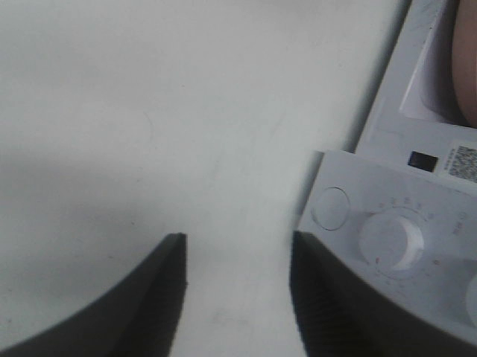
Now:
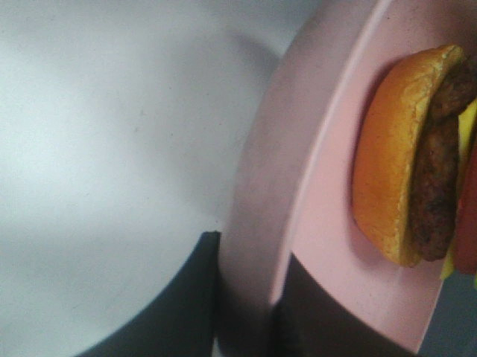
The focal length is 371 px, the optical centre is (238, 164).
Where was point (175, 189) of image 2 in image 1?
[311, 46]
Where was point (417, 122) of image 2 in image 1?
out of view
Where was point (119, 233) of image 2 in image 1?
[278, 84]
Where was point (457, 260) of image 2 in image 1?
out of view
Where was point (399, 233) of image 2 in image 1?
out of view
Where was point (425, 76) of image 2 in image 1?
out of view
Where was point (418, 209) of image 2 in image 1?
out of view
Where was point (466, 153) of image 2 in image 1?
out of view
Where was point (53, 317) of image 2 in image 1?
[247, 146]
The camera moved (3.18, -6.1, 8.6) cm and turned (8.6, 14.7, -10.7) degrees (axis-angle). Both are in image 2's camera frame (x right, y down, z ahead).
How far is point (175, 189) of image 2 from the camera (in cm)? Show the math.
Match in image 1: (311, 46)
Lens distortion: small
With the camera's turn undone = (311, 46) rotated by (-8.6, -14.7, 10.7) degrees = (229, 113)
Parallax in y = 113 - 189 = -76 px
Pixels from centre = 113 - 164 = -51 px
Depth = (focal length * move down - pixels from centre * move ahead) / parallax = (371 * (-6.1) - (-51) * 8.6) / (-76) = (-2263.1 - (-438.6)) / (-76) = -1824.5 / (-76) = 24.0 cm
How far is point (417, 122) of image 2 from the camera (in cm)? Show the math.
Match in image 1: out of view, so can't triangulate
Depth by eye ~ 13.3 cm
